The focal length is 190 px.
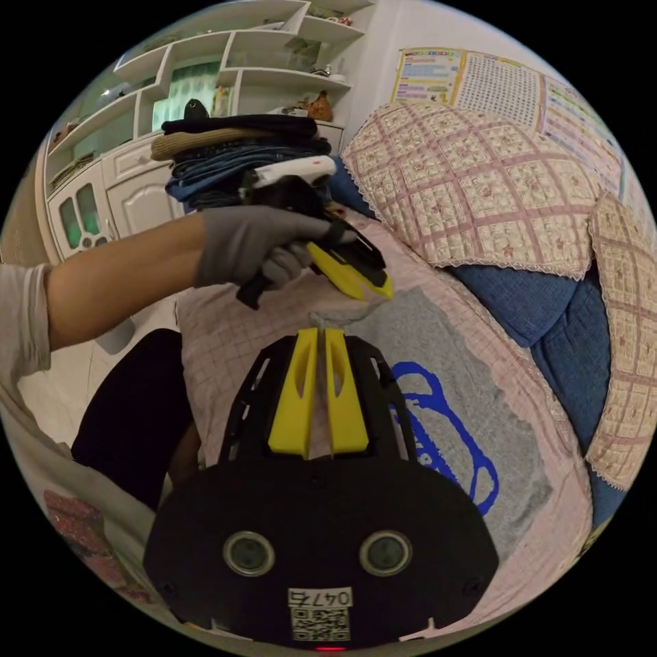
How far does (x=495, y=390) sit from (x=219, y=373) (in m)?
0.479

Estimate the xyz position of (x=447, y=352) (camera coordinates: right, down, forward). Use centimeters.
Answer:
(21.6, 3.9, 31.6)

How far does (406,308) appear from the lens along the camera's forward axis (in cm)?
36.4

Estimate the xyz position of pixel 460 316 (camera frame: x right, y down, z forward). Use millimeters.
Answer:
(308, -35, 390)

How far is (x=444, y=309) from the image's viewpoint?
0.390 m

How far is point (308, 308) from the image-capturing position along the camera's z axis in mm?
324

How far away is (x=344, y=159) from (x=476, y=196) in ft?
1.952

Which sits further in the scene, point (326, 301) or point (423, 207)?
point (423, 207)

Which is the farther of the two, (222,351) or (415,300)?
(415,300)

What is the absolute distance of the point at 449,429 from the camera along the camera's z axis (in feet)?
0.745

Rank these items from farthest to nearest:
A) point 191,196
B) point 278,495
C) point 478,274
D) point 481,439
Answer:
point 478,274, point 191,196, point 481,439, point 278,495

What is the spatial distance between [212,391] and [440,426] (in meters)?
0.325

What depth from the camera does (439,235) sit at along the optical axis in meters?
0.471

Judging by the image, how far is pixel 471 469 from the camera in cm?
18.9

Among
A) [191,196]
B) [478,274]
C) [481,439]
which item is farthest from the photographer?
[478,274]

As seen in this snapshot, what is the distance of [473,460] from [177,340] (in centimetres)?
54.8

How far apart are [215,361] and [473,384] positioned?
0.432m

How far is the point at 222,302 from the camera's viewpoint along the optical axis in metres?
0.311

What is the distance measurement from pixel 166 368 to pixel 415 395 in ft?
1.305

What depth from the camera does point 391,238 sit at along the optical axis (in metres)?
0.568

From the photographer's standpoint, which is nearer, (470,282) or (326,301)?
(326,301)

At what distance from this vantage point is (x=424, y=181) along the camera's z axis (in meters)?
0.454

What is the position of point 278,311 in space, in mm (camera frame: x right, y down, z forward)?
(-86, -32, 310)
